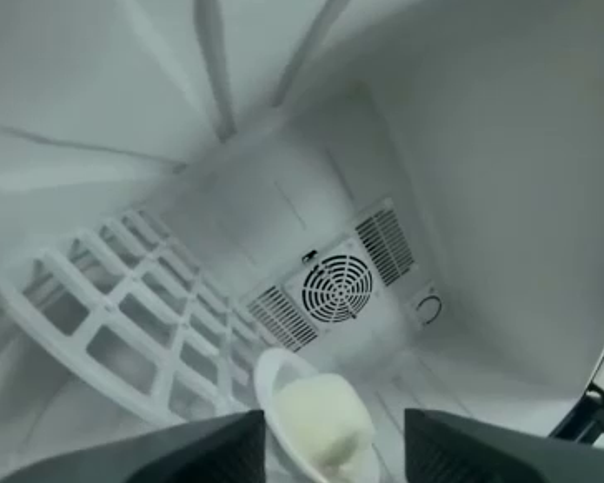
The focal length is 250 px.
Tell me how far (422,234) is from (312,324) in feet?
0.544

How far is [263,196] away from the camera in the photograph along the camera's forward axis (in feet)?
0.748

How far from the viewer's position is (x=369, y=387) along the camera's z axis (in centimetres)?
31.0

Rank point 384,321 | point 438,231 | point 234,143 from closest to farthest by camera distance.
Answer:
1. point 234,143
2. point 438,231
3. point 384,321

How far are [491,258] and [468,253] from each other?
32 mm

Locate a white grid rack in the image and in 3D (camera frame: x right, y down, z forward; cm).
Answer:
[130,324], at (-7.3, 3.1, 9.3)

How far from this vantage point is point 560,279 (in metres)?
0.131

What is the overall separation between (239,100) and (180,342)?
0.387 ft

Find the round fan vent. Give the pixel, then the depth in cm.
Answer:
(339, 284), 25.7 cm

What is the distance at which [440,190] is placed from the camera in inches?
8.73

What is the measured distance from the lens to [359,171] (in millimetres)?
240

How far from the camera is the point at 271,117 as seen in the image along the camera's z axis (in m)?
0.198

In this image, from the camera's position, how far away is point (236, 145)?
20.6 centimetres

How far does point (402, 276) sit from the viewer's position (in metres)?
0.285

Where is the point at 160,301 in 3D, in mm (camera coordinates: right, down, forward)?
(-76, 29, 125)

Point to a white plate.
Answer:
(269,365)

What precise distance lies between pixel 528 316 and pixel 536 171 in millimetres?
154

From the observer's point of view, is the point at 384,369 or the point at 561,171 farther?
the point at 384,369

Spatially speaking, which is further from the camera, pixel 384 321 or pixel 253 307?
pixel 384 321

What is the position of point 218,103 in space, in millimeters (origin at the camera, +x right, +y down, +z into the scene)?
(-35, -57, 101)
